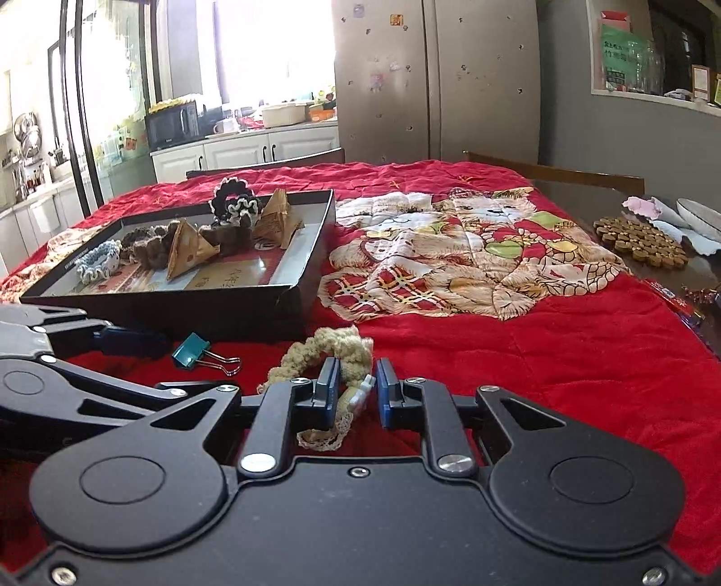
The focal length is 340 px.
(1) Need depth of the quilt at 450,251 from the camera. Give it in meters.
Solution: The quilt at 450,251 sits about 0.312 meters away.
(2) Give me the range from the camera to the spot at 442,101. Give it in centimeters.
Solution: 125.2 centimeters or so.
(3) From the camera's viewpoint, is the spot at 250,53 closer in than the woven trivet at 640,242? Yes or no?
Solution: no
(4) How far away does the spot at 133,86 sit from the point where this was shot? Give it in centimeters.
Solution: The spot at 133,86 sits about 168.0 centimeters away.
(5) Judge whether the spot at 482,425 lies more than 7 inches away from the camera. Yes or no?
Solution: no
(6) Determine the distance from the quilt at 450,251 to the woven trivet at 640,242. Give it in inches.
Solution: About 11.3 inches, straight-line.
